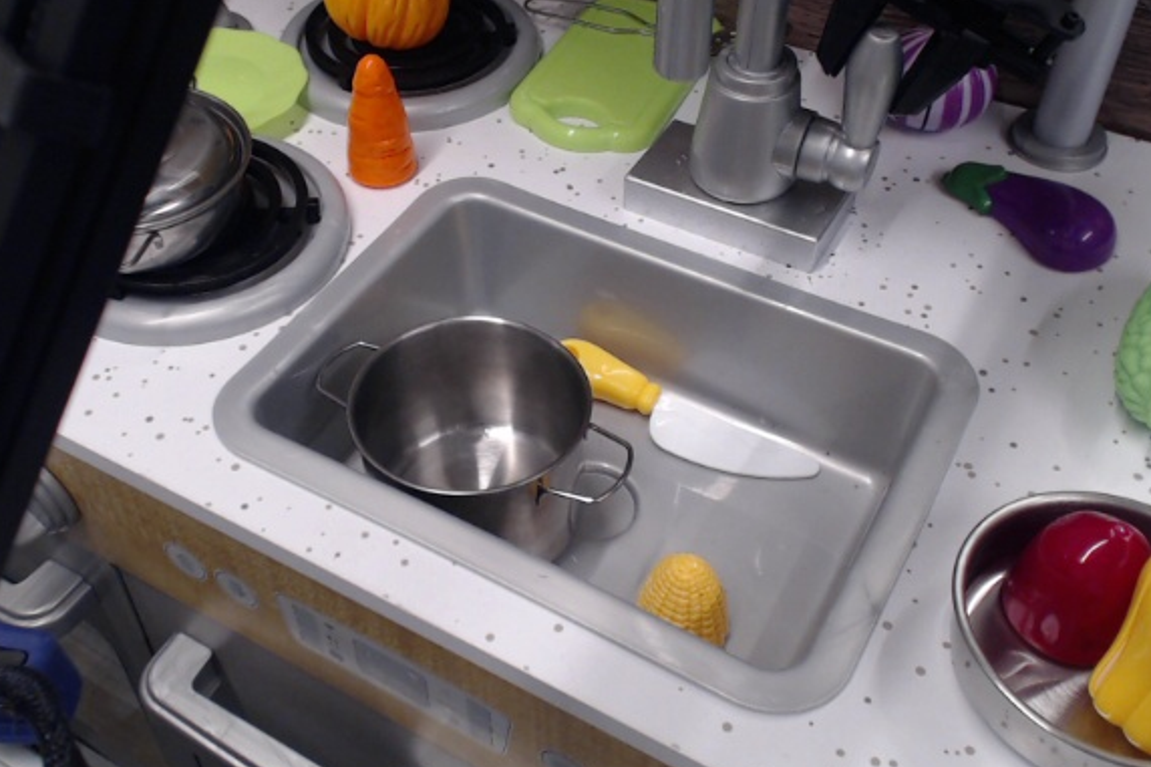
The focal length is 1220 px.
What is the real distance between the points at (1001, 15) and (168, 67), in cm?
36.1
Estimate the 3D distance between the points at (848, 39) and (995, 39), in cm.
5.4
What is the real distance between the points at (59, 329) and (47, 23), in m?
0.04
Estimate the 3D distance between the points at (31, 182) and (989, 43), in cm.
37.1
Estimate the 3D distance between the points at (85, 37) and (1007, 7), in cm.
36.2
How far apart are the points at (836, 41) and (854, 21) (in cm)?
1.3
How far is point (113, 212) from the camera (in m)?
0.17
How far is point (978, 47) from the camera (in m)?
0.44
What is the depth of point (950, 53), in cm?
45.0
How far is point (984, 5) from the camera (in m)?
0.44
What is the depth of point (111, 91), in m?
0.16
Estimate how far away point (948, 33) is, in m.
0.45
